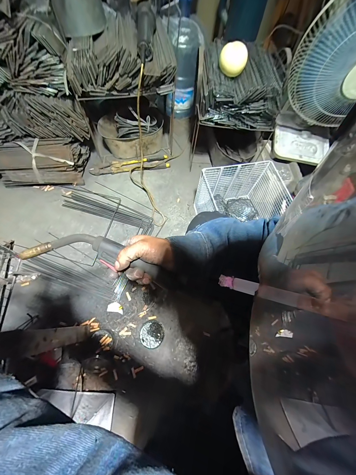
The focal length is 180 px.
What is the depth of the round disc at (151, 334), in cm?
70.8
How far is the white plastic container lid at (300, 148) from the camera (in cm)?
83.9
